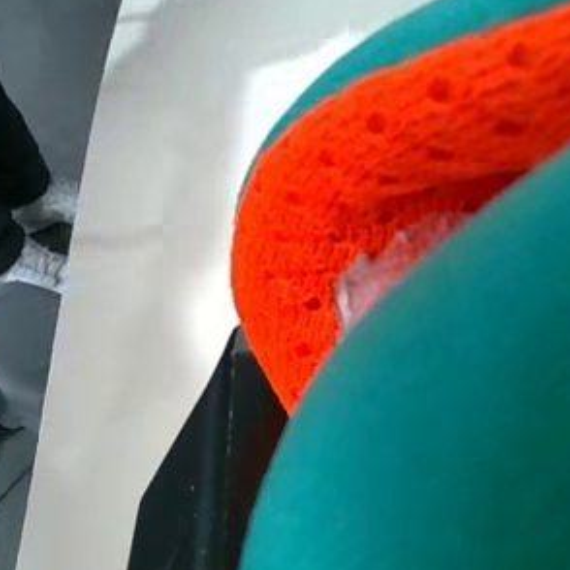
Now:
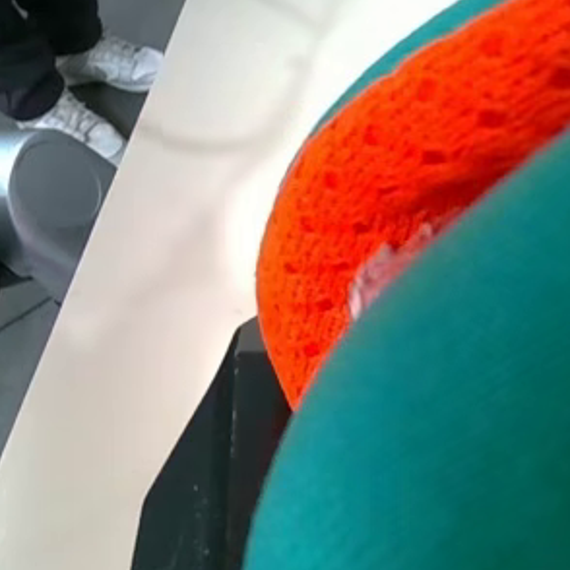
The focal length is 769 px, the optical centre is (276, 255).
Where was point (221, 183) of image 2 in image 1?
[161, 274]
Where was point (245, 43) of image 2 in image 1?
[155, 142]
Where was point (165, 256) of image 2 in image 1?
[124, 357]
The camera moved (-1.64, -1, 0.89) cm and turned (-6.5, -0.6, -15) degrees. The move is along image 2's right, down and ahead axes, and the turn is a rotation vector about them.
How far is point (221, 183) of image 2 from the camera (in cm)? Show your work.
In image 1: (161, 274)
Lens distortion: small
With the camera's turn undone = (161, 274) rotated by (6.5, 0.6, 15) degrees = (179, 158)
Shift in x = 179 − 221 = -42 px
Pixels from centre = 179 − 276 = -97 px
Depth = (focal length × move right − pixels from centre × move ahead) ÷ shift = (769 × (-1.64) − (-97) × 0.89) ÷ (-42) = (-1261.16 − (-86.33)) ÷ (-42) = -1174.83 ÷ (-42) = 28.0 cm
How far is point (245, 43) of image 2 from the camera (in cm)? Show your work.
In image 1: (155, 142)
Lens distortion: small
With the camera's turn undone = (155, 142) rotated by (6.5, 0.6, 15) degrees = (206, 25)
Shift in x = 206 − 245 = -39 px
Pixels from centre = 206 − 276 = -70 px
Depth = (focal length × move right − pixels from centre × move ahead) ÷ shift = (769 × (-1.64) − (-70) × 0.89) ÷ (-39) = (-1261.16 − (-62.3)) ÷ (-39) = -1198.86 ÷ (-39) = 30.7 cm
